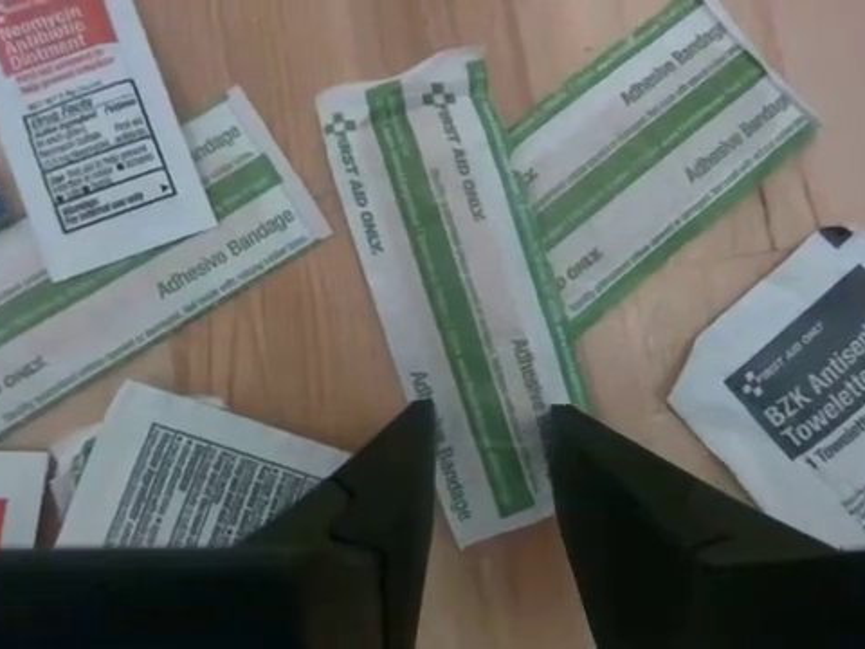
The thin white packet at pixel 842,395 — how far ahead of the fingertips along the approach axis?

6 mm

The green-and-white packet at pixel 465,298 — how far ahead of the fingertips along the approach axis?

11 mm

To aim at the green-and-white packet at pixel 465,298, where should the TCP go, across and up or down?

5 mm left, then 21 mm up

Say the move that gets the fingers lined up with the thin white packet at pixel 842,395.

69 mm right, then 3 mm up

